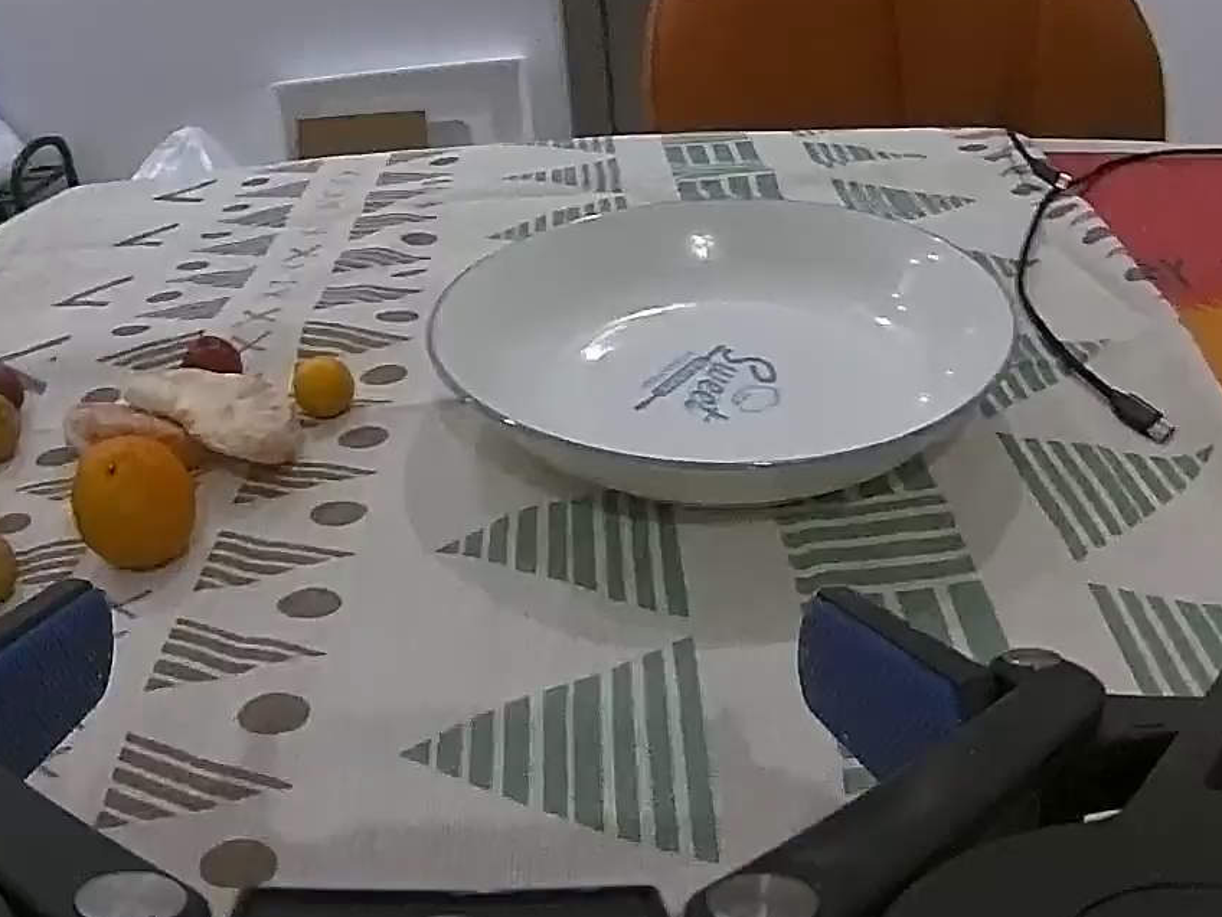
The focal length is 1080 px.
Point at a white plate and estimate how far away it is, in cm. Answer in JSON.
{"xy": [719, 353], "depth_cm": 41.5}
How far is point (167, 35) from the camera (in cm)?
199.6
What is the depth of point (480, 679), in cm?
27.7
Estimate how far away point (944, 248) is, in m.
0.39
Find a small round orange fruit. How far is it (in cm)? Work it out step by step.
Pixel: (134, 490)
Edge pixels: (133, 437), (133, 570)
Size in pixels = 570 - 437 = 133 px
Actual size: about 4.4 cm
Depth = focal length * actual size / size in pixels = 1080 * 4.4 / 133 = 35.7 cm
